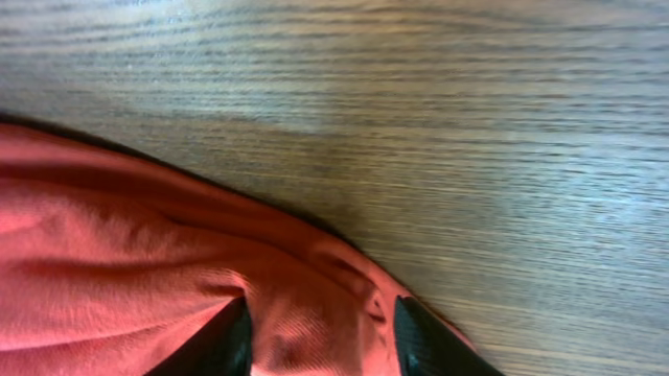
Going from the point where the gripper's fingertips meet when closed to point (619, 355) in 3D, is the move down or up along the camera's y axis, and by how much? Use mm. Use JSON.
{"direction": "down", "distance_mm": 29}

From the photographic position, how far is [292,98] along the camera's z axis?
0.091 meters

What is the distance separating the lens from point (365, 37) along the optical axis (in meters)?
0.078

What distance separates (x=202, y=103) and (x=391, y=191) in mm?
61

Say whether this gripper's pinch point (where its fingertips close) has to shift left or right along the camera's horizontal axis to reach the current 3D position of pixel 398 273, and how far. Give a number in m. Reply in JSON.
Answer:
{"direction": "right", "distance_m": 0.024}

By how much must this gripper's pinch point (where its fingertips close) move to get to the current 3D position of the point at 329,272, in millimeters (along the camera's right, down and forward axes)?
(0, -6, 20)

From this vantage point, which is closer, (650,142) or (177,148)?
(650,142)

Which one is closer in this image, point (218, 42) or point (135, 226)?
point (218, 42)

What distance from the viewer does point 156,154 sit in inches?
4.34

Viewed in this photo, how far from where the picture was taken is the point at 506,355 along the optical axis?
0.139 meters

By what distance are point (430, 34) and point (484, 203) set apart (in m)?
0.050

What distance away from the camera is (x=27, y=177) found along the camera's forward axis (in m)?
0.111

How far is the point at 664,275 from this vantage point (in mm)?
102

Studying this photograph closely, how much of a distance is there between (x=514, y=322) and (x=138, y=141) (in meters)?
0.147

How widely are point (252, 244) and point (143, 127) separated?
0.050 metres

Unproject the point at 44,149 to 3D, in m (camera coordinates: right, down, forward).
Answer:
(-0.093, -0.012, 0.109)

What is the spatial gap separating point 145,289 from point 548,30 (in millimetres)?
131

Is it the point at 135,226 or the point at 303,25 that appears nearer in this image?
the point at 303,25

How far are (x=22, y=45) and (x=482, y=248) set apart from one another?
149mm

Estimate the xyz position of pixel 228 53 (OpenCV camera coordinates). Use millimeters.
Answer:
(-26, -34, 86)

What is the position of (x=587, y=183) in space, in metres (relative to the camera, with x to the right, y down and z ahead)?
(0.068, -0.001, 0.089)

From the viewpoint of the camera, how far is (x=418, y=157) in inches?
3.69

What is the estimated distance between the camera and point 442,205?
0.102 metres

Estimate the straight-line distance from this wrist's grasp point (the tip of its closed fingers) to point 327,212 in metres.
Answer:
0.031

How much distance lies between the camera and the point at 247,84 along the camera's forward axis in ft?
0.296
